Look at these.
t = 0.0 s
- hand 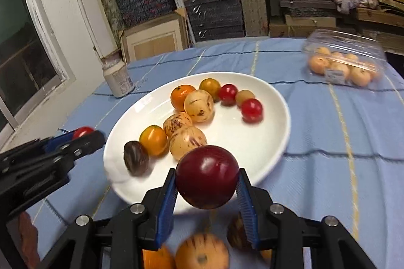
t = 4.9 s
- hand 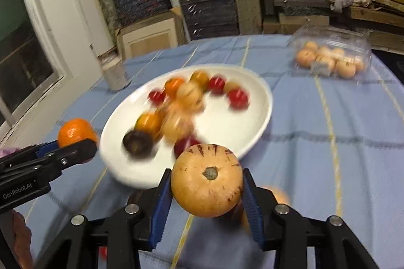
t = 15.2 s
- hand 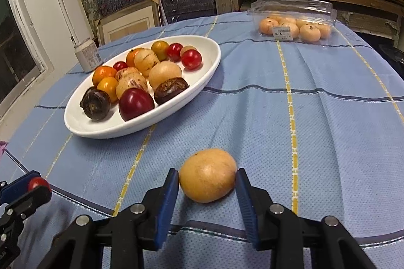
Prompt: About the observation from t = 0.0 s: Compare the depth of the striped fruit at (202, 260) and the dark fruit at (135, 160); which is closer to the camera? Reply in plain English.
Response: Pretty sure it's the striped fruit.

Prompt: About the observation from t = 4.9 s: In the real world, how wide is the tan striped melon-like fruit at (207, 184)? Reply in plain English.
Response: Approximately 43 mm.

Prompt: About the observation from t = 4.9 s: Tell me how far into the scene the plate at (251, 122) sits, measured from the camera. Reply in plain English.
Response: It's about 237 mm away.

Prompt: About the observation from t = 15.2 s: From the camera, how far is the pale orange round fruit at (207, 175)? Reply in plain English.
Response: The depth is 110 mm.

